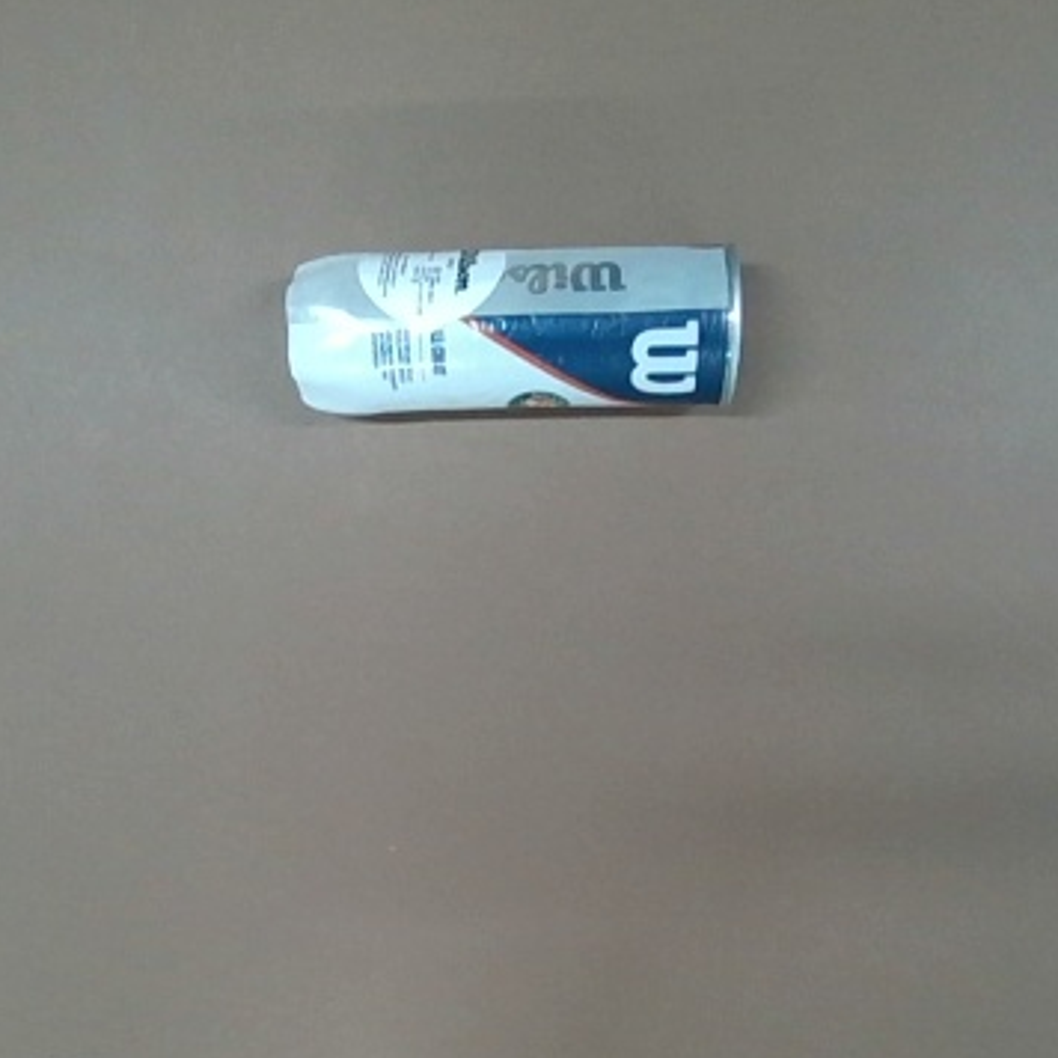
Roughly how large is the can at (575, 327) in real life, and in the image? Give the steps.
Real span ≈ 20.7 cm
Edges: (290, 336), (738, 323)
Apparent span = sqrt((738 - 290)^2 + (336 - 323)^2) = 448 px
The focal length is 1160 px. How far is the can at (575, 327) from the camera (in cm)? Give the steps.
Depth = focal length * real span / apparent span = 1160 * 20.7 / 448 = 53.6 cm
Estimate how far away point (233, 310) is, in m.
0.601
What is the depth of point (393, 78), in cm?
57.7
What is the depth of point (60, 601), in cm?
63.4
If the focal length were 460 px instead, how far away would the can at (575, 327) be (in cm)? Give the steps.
Depth = focal length * real span / apparent span = 460 * 20.7 / 448 = 21.3 cm
